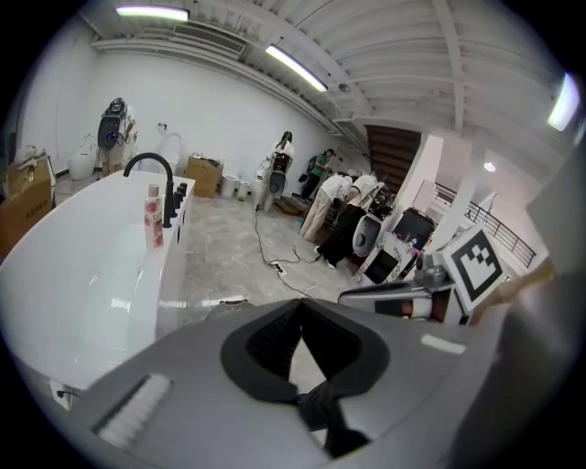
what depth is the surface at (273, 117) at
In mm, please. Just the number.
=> 2593
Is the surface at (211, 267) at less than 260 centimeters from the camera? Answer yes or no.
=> yes
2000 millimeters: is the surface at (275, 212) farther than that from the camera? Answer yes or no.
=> yes
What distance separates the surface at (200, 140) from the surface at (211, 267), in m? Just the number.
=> 2.656
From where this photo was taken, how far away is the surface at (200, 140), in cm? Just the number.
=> 207.7
